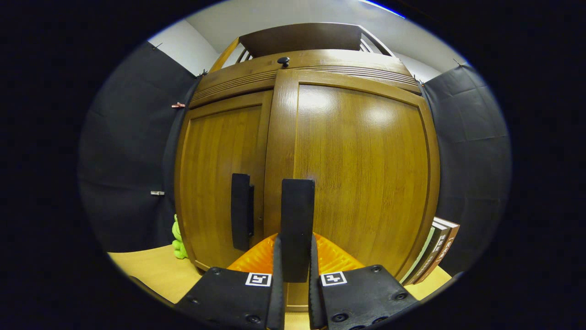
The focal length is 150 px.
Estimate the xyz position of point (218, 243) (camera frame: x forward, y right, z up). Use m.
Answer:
(0.245, -0.161, -0.180)

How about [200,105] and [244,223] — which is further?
[200,105]

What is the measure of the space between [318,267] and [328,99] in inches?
8.52

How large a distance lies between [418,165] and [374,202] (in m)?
0.10

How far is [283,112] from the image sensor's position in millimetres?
186

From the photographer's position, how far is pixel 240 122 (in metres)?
0.26

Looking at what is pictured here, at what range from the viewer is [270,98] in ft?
0.80

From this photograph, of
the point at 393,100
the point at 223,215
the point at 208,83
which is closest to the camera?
the point at 393,100

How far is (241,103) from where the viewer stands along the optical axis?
0.26 m

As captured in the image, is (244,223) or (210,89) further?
(210,89)

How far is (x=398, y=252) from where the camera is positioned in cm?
15.1

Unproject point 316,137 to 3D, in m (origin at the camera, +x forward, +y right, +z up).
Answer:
(0.182, 0.028, 0.044)

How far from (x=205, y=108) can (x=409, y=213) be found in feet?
1.53

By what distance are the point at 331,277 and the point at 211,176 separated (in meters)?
0.28

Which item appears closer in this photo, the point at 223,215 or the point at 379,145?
the point at 379,145

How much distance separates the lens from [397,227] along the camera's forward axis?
15.7cm

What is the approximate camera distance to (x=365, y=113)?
17.7cm

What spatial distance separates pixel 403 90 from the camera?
0.17 m

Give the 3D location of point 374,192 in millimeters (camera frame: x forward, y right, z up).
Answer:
(168, 103, -35)

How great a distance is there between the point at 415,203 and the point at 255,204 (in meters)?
0.25

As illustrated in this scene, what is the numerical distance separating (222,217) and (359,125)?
290mm

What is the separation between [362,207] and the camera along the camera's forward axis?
16.8cm

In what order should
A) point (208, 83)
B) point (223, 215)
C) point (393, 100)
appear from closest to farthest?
1. point (393, 100)
2. point (223, 215)
3. point (208, 83)
